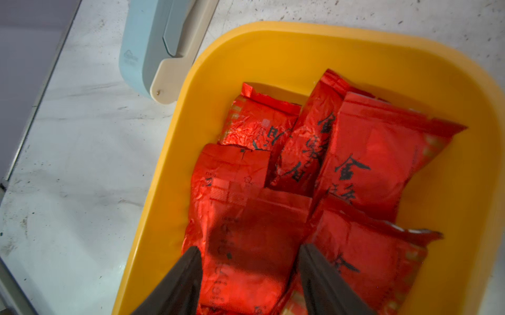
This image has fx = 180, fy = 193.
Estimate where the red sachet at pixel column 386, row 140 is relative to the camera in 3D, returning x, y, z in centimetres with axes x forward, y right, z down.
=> (9.3, 7.2, -0.6)
